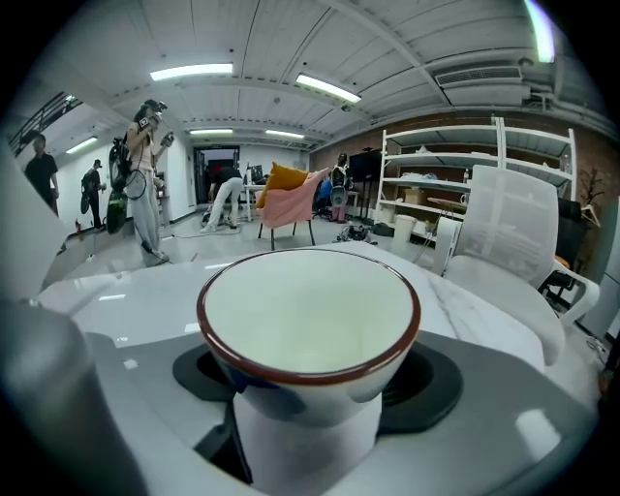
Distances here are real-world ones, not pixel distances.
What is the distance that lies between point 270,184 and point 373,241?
1405 millimetres

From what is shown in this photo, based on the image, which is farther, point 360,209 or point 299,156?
point 299,156

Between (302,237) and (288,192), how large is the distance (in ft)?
2.50

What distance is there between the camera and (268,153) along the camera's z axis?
4.98 meters

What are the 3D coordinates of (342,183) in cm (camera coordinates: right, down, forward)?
(68.8, -150.8, 296.7)

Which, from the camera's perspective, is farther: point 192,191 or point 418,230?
point 192,191

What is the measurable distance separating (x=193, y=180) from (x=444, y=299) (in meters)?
6.72

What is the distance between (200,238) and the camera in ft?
5.85

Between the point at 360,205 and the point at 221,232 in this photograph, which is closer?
the point at 221,232

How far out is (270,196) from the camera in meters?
1.23

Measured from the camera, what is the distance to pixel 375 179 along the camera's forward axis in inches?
112.66

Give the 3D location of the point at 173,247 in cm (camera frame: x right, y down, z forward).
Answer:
(-172.5, -6.9, 144.9)

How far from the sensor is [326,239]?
194.1 centimetres

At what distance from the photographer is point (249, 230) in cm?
225.4

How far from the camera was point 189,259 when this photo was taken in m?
1.20

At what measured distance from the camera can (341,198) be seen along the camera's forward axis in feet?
9.94

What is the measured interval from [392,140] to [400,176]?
29.59 inches
